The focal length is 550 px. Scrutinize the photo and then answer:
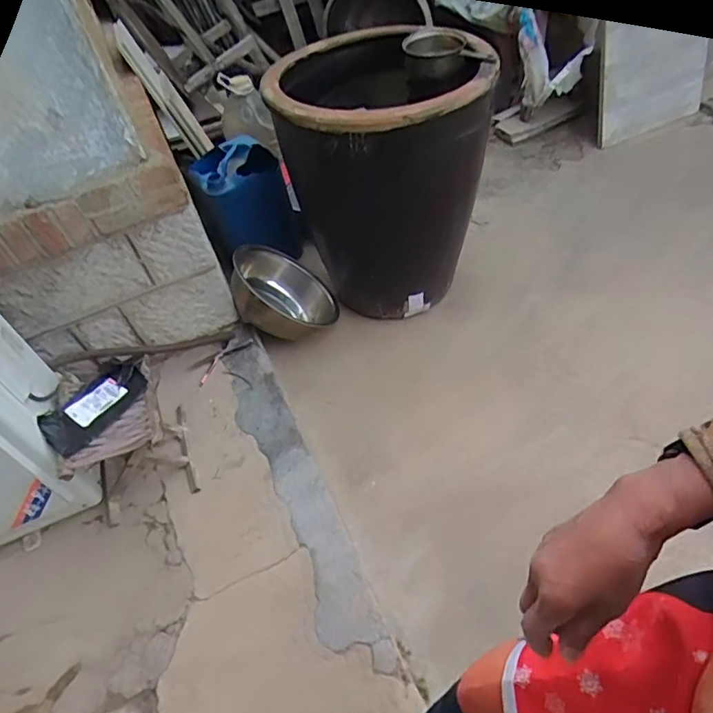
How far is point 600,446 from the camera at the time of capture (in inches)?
56.46

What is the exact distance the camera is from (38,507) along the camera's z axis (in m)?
1.277

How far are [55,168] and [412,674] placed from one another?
131.1 cm

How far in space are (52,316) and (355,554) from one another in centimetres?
96.7

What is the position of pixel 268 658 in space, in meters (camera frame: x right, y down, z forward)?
(-0.175, 0.600, 1.100)

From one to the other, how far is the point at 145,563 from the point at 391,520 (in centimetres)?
59.3

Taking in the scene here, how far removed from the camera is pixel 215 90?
6.642 feet

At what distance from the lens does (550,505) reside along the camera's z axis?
1.342 meters

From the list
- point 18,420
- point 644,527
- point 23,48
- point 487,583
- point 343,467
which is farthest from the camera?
point 343,467

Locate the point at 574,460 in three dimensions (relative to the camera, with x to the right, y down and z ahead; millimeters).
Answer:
(550, 262, 1397)

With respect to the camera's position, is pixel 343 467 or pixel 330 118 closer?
pixel 330 118

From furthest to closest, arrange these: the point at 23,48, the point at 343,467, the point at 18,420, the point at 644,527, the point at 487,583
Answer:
the point at 343,467, the point at 487,583, the point at 18,420, the point at 23,48, the point at 644,527

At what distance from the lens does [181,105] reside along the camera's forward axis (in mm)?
1722

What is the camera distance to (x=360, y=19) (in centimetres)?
205.6

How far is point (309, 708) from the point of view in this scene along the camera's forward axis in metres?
1.057

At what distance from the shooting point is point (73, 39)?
1.048 m

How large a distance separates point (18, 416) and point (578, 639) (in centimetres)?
114.3

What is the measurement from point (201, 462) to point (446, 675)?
752 millimetres

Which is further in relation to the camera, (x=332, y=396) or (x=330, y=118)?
(x=332, y=396)

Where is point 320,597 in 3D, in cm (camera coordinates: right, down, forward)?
(-7.7, 51.4, 117.8)

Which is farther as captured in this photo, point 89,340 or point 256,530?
point 89,340

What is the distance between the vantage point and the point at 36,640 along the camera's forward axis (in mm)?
1196

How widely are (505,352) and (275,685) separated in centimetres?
105.1
